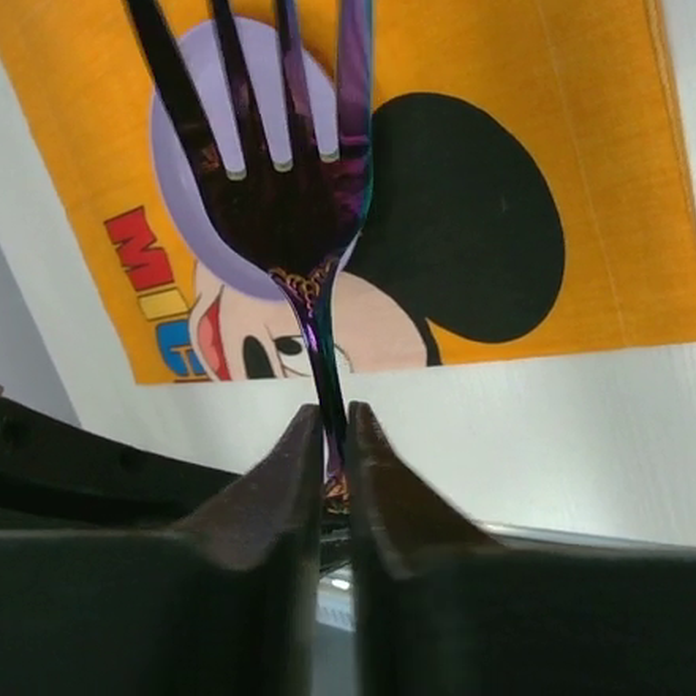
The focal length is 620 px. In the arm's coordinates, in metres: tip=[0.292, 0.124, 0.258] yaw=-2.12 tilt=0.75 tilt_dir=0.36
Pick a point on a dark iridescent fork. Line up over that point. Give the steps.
Dark iridescent fork: at (280, 214)
Spot straight below the gripper: (612, 205)
Error right in the picture: about -0.015 m
Error up in the picture: about 0.044 m
Picture right, in the arm's axes = (cos(yaw), sin(yaw)) = (cos(-2.12), sin(-2.12)) = (-0.522, -0.853)
Picture up, in the arm's axes = (-sin(yaw), cos(yaw)) = (0.853, -0.522)
Move = error right * picture right + error up * picture up = -0.015 * (-0.522, -0.853) + 0.044 * (0.853, -0.522) = (0.045, -0.010) m
Goal = tip + move = (0.292, 0.124) + (0.045, -0.010) = (0.337, 0.114) m
Length of the move = sqrt(0.045^2 + (-0.010)^2) = 0.046 m
Lined up already (within 0.02 m)? 0.046 >= 0.02, so no
